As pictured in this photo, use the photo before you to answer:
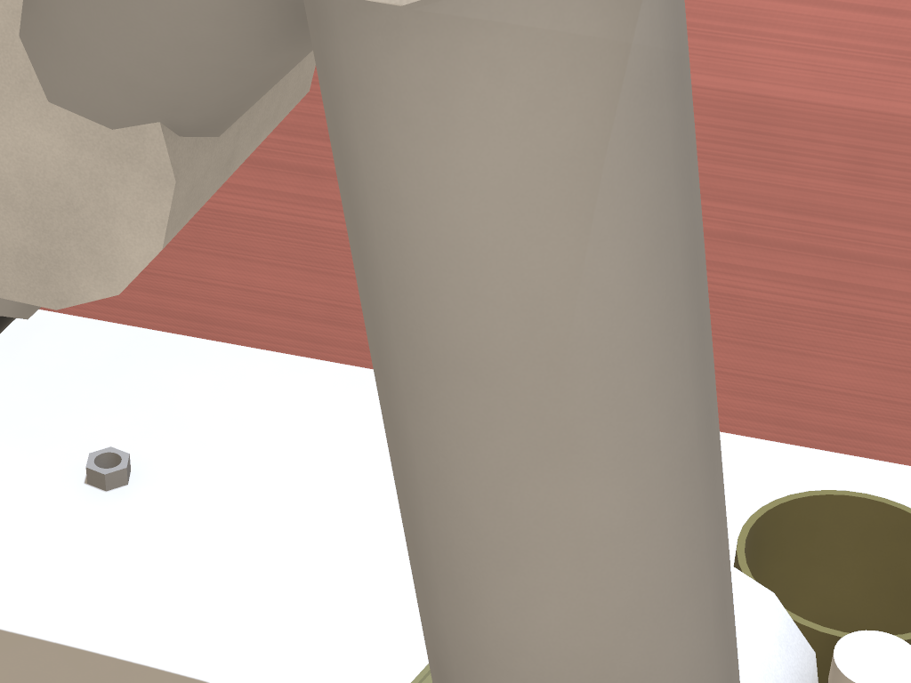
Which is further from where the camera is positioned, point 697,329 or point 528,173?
point 697,329

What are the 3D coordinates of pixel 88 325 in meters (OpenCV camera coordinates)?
(-0.198, -0.009, 0.984)

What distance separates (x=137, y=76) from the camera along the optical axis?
0.464 m

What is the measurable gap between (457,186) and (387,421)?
7.7 cm

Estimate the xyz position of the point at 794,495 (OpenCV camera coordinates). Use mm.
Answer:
(134, 61, 718)

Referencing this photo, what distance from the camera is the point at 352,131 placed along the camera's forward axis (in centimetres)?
37.6

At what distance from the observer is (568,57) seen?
0.354 m

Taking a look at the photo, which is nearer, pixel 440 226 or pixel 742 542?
pixel 440 226

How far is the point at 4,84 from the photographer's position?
49.8cm

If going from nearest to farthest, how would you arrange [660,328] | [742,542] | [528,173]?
1. [528,173]
2. [660,328]
3. [742,542]

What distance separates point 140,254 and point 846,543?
13.57 inches

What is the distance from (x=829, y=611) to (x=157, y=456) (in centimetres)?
33.3

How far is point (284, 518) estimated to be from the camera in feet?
2.788

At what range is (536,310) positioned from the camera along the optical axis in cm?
37.8

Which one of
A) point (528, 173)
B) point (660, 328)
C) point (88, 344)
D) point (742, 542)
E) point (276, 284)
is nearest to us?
point (528, 173)

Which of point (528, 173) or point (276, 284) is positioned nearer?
point (528, 173)

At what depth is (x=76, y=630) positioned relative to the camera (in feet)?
2.561

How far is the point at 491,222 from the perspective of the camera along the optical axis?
0.370 meters

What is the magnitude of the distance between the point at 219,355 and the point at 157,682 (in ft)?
0.812

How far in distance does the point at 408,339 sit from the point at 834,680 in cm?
28.6

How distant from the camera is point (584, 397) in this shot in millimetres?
391

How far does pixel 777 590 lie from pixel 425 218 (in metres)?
0.412

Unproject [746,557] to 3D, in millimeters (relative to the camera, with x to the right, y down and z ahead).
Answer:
(113, 84, 708)
